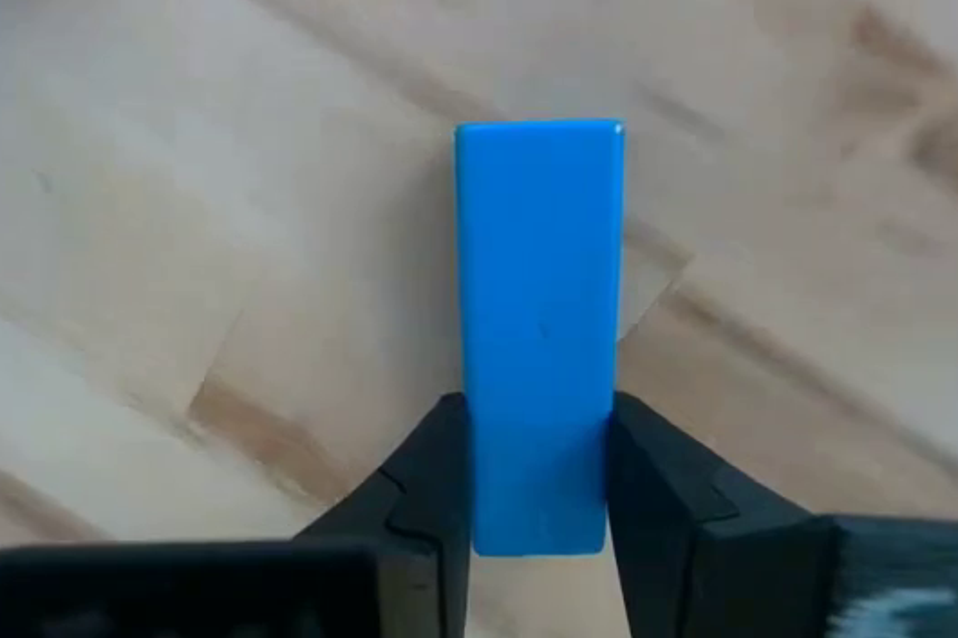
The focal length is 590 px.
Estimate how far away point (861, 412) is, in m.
0.106
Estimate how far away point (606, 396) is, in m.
0.089
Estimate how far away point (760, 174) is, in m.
0.096
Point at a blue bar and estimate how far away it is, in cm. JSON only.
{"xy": [539, 168], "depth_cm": 8.0}
